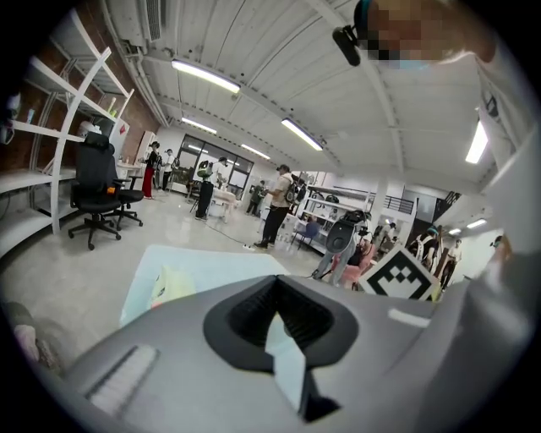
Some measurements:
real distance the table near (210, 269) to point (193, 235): 6 ft
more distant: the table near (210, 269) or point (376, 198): point (376, 198)
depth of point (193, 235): 6 ft
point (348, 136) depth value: 8 ft
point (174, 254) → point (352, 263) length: 8 ft
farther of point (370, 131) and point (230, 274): point (370, 131)
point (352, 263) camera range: 6 ft
